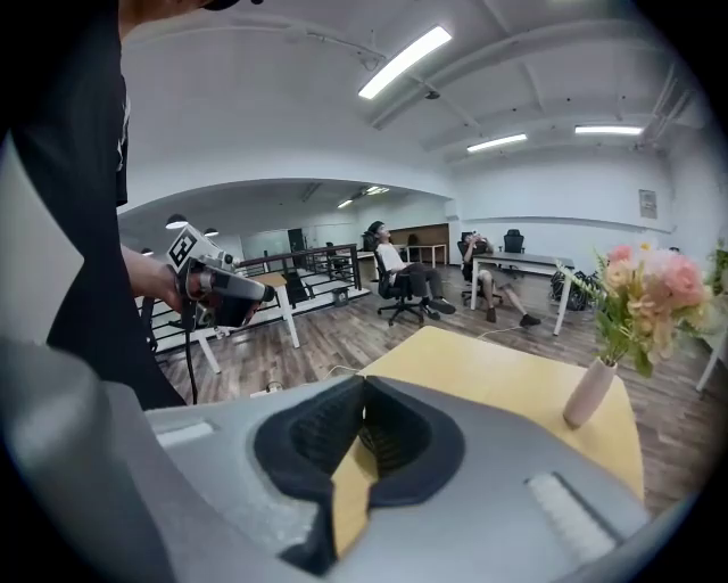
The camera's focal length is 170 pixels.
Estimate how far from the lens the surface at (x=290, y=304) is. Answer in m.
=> 2.79 metres
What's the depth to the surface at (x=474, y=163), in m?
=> 3.73 metres
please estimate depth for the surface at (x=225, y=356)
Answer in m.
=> 1.62 metres
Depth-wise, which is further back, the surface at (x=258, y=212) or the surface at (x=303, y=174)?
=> the surface at (x=258, y=212)
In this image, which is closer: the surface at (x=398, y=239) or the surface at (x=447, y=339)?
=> the surface at (x=447, y=339)
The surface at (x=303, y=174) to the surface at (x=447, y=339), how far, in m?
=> 2.99 metres
